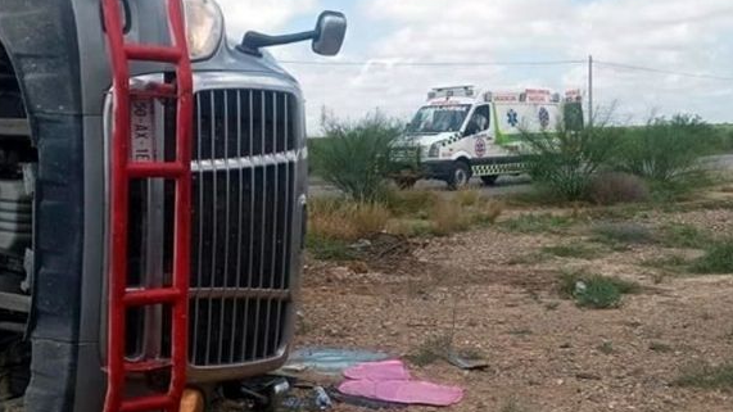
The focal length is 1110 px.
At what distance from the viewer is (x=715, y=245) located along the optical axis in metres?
13.4

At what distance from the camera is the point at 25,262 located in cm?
430

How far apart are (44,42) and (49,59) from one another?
0.07m

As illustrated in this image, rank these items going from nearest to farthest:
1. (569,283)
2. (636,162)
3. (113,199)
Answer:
(113,199)
(569,283)
(636,162)

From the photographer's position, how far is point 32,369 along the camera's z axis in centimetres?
404

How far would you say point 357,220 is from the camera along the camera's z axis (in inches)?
581

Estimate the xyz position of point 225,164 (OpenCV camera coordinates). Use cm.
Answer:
(-53, -15, 416)

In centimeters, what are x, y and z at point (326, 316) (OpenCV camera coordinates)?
(-31, 86, 863)

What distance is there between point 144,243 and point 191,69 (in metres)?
0.66

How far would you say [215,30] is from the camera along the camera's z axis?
434 cm

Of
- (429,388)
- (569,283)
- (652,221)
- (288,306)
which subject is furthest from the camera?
(652,221)

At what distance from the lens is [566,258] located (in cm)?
1289

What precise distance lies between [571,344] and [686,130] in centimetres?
1902

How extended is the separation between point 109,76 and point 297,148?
94 cm

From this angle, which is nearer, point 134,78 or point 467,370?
point 134,78

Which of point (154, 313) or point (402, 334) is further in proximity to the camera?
point (402, 334)

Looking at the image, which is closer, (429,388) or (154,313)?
(154,313)

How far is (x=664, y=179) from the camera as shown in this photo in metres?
24.0

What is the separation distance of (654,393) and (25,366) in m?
3.49

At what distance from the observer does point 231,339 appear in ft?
14.3

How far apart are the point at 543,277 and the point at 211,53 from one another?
24.1 ft

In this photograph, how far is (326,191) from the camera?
63.5 feet

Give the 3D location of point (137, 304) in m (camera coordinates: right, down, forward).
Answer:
(-0.80, 0.35, 3.85)
